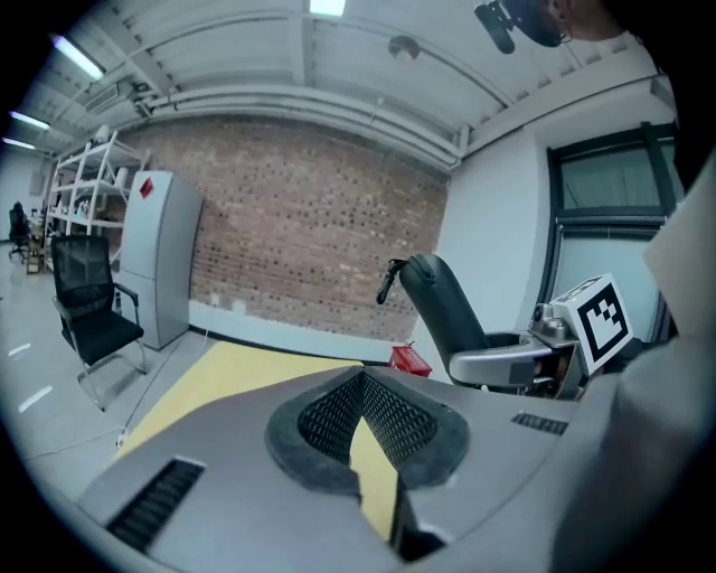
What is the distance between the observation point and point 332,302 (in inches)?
68.24

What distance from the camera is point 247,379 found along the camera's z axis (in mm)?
409

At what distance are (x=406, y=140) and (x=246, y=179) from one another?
163.7cm

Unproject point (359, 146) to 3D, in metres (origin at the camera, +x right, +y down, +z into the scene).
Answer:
(0.000, -1.468, 1.514)

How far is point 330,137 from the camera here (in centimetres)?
143.5

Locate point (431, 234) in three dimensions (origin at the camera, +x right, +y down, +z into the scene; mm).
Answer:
(836, -572, 1849)

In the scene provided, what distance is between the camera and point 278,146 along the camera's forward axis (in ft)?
4.40

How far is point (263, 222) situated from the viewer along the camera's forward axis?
1.46m

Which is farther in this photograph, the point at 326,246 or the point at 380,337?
the point at 380,337

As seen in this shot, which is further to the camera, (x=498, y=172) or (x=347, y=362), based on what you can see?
(x=498, y=172)

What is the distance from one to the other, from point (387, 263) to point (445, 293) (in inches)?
65.34

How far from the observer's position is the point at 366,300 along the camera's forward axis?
1807mm

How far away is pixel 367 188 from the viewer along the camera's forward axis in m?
1.61

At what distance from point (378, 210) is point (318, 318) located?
1292mm

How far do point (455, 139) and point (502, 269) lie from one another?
5.033 feet

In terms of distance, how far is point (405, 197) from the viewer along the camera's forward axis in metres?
1.71

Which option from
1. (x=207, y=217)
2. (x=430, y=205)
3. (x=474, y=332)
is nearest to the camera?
(x=474, y=332)

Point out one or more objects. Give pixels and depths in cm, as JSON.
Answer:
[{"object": "case", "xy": [442, 313], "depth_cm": 16.3}]
